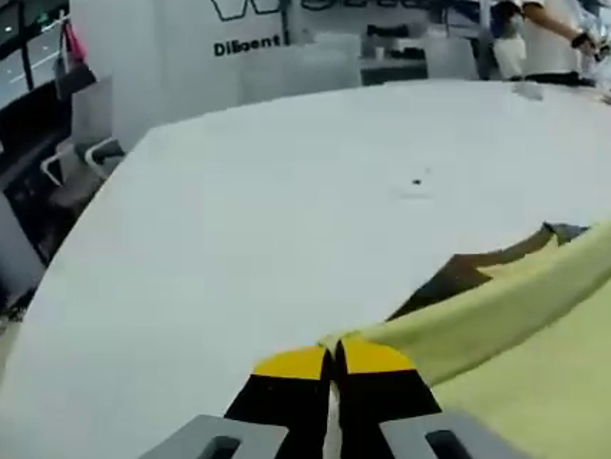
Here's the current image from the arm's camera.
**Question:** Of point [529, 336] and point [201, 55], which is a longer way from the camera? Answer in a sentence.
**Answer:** Point [201, 55], it's more distant.

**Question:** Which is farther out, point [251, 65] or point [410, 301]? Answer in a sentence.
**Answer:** Point [251, 65] is more distant.

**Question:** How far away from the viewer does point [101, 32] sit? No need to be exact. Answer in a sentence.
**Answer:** It's about 1.6 m away.

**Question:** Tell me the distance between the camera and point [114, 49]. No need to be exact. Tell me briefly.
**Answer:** Roughly 1.7 m from the viewpoint.

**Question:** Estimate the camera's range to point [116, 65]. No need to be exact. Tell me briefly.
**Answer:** 1.8 m or so.

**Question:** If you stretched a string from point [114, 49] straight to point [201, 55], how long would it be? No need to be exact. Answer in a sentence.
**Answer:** I'd say 0.8 m.

